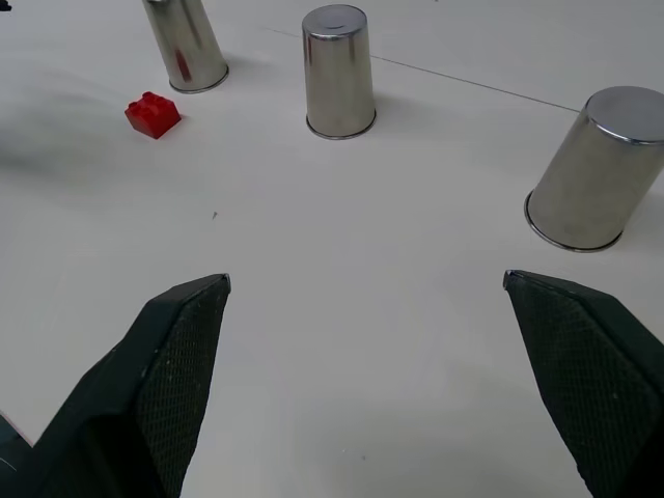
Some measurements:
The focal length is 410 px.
(1) What's the depth of point (546, 244) in this frame? No need to be exact.
Solution: About 26 cm
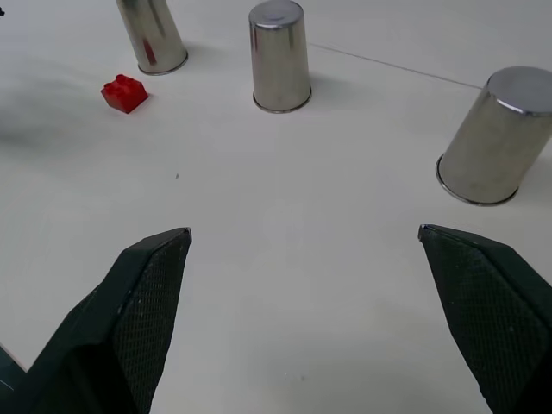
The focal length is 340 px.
(2) What's the depth of point (106, 119) in this frame? No need to be exact.
Solution: About 34 cm
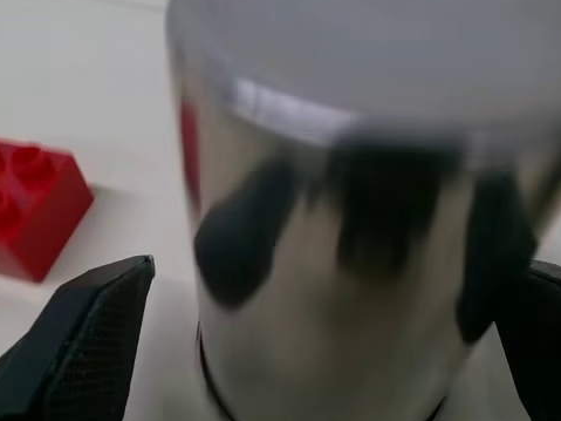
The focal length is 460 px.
(3) What's the depth of point (130, 197) in this frame? No need to be exact.
Solution: About 14 cm
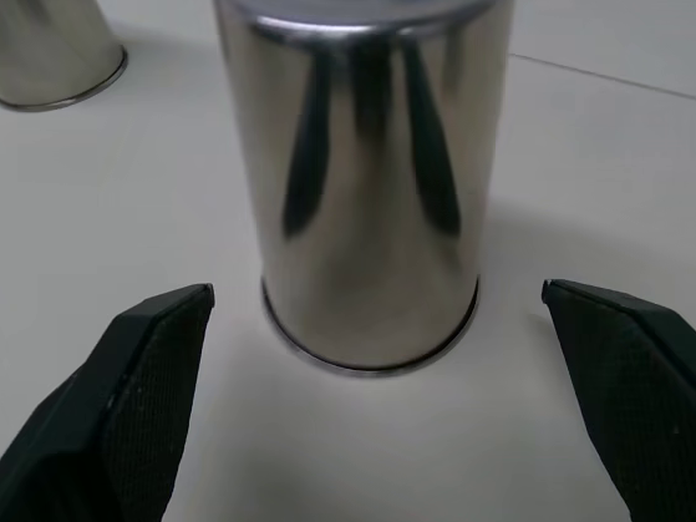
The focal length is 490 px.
(4) What's the depth of point (123, 371) in this frame? No need to be exact.
Solution: About 6 cm
